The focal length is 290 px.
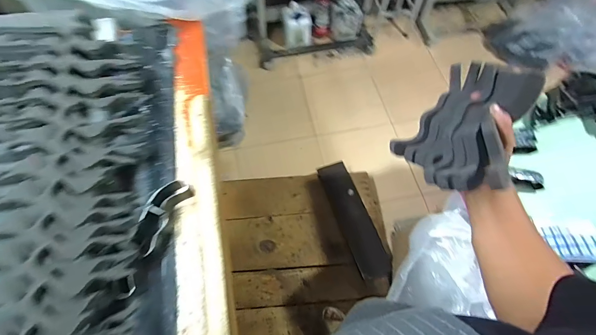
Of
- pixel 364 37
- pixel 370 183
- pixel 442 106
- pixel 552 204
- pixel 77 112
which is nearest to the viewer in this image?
pixel 442 106

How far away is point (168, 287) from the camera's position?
0.475 metres

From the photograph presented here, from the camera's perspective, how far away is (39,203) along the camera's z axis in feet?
1.536

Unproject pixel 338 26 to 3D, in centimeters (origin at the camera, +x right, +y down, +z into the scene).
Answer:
(29.0, -100.2, 207.0)

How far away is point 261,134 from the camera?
1.887 meters

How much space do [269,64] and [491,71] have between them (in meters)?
1.790

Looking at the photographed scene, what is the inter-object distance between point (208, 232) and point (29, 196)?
293mm

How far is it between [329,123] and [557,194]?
1169mm

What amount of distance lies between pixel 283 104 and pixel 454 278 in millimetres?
1455

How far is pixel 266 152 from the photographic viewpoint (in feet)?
6.079

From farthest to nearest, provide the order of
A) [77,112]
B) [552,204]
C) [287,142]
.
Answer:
[287,142] → [552,204] → [77,112]

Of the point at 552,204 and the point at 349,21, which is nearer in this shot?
the point at 552,204

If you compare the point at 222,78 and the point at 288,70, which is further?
the point at 288,70

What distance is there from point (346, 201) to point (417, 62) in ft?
3.482

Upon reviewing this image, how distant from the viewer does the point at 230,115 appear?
3.992 ft

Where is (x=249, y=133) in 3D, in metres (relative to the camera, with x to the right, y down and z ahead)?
(-0.312, -0.221, 1.890)

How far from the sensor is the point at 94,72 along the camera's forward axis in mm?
608

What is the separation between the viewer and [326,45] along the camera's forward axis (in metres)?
2.200

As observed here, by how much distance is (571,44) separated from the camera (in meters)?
1.840

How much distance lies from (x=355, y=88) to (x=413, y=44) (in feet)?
1.631

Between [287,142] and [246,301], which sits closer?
[246,301]

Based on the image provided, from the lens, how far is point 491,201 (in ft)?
1.320

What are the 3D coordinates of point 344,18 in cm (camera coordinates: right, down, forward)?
(31.8, -102.8, 201.3)
